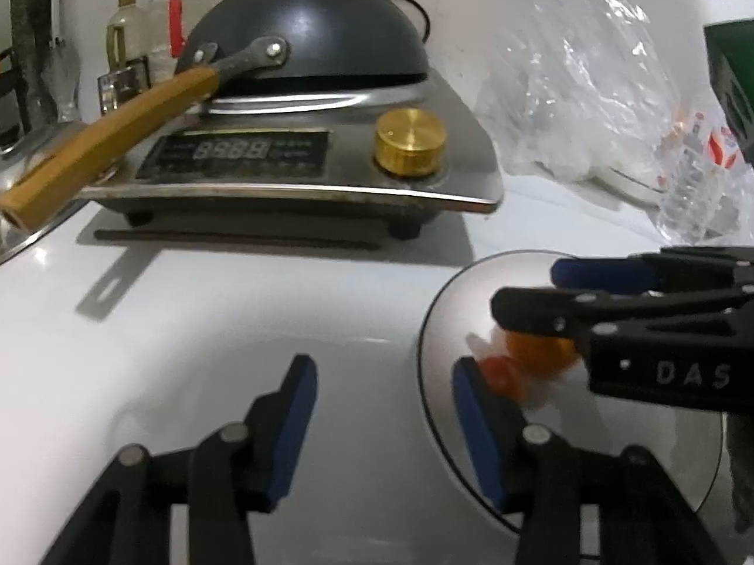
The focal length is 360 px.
1. What width must the gripper clear to close on the gold knob? Reply in plain English.
Width-wise, the gold knob comes in at 1.4 inches.
2. the depth at the gold knob? Reply in plain English.
In camera coordinates, the gold knob has a depth of 6.9 inches.
3. Checking: how far is the upturned black wok at pixel (307,35) from the induction cooker at pixel (291,173)? Reply in plain English.
The upturned black wok and the induction cooker are 6.5 inches apart.
4. How far away from the viewer does the upturned black wok sit? Reply in plain English.
The range from the camera to the upturned black wok is 10.0 inches.
